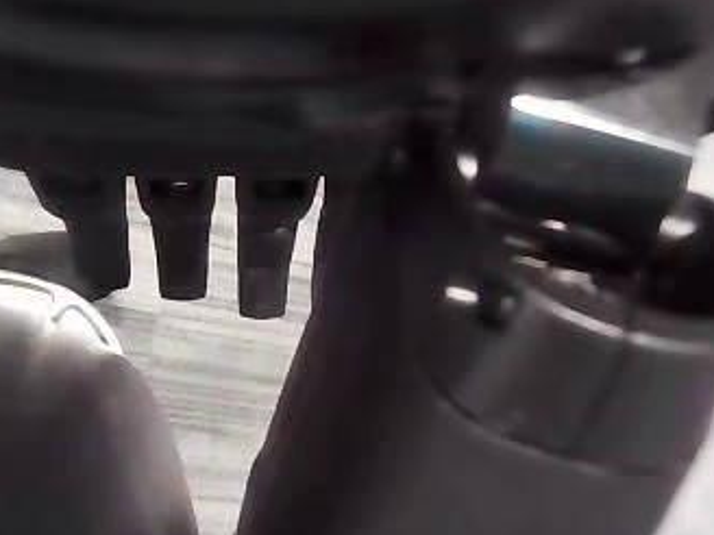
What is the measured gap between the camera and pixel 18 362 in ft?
0.290

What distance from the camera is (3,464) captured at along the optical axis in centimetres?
6.0

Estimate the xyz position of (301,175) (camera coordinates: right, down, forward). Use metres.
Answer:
(-0.006, -0.009, 0.067)

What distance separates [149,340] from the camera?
665 mm

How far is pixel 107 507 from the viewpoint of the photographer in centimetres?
7.8

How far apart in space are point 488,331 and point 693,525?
86.0cm

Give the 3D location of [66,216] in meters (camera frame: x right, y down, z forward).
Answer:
(-0.057, -0.010, 0.121)

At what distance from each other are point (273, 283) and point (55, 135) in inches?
3.47

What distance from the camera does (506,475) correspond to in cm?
5.7

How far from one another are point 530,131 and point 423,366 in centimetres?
2.1

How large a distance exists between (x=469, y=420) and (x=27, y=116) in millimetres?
50

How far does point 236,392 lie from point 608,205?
0.692 meters

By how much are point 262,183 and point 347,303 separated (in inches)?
2.05

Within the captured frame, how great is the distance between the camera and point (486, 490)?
2.29 inches

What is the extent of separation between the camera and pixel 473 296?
0.176ft

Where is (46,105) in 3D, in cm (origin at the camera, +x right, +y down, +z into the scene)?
(-3.0, -1.6, 5.9)

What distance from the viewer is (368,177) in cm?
6.3

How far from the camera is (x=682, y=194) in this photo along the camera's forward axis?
54mm
